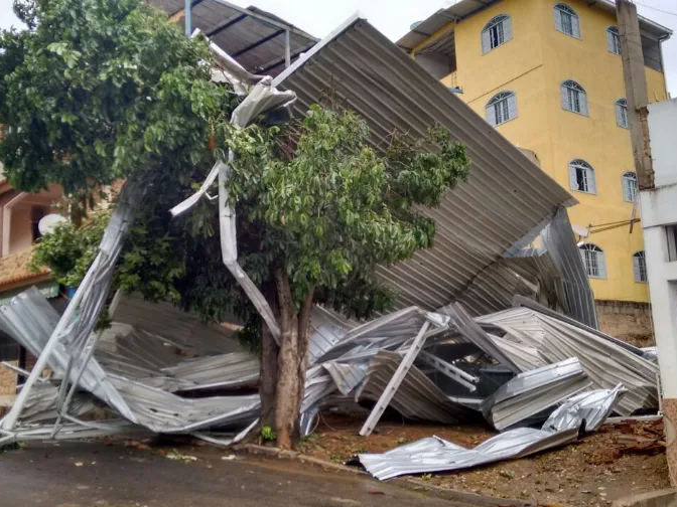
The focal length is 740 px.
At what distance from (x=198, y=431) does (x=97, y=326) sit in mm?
2246

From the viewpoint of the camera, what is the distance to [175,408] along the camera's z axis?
1127 cm

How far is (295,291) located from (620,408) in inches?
258

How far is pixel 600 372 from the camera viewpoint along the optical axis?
43.5ft

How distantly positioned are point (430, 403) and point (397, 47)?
587 cm

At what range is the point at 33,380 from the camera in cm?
926

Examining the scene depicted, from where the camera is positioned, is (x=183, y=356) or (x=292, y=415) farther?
(x=183, y=356)

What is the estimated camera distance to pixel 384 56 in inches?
414

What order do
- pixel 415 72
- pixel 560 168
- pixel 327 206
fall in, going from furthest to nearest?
1. pixel 560 168
2. pixel 415 72
3. pixel 327 206

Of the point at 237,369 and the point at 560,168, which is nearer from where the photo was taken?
the point at 237,369

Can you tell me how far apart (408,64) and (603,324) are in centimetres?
1536

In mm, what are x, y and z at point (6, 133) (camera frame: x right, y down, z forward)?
(-4329, -1570, 9550)

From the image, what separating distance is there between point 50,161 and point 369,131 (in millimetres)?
4335

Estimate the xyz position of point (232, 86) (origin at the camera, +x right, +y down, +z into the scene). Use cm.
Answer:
(-143, -226, 994)

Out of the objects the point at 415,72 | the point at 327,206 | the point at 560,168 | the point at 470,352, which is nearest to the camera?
the point at 327,206

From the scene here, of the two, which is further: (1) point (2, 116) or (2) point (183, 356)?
(2) point (183, 356)

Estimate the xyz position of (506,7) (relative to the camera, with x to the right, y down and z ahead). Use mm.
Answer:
(6135, -9016, 27228)

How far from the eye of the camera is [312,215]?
9.25 m

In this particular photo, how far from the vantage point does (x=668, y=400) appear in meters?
7.97

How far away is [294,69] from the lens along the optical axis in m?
10.1

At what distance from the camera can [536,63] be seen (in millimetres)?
25729

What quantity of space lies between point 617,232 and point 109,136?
2107cm

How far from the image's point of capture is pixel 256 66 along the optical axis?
16103mm
